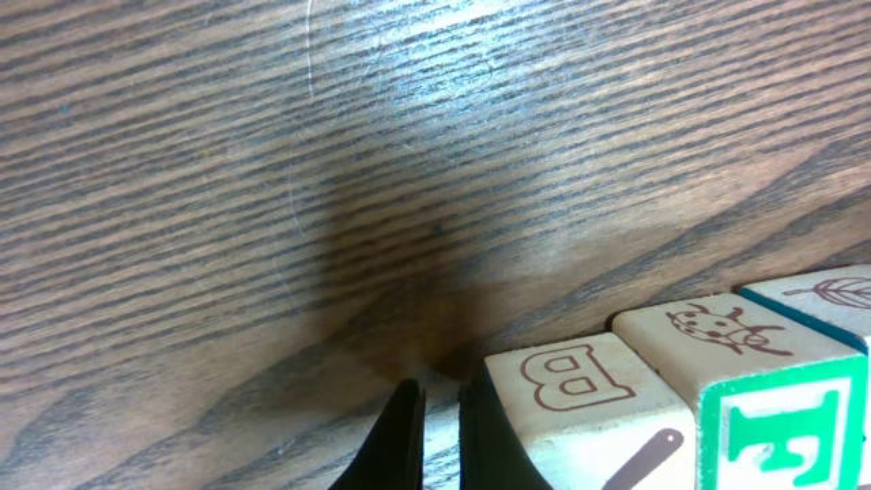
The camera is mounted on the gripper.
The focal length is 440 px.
> How far is the animal block seen at (x=719, y=334) from my fingertips in centimetres? Round it. Just the number.
6
> How far is the teal-edged leaf block seen at (x=821, y=291) from my fingertips in centimetres? Round it. Just the number.
8
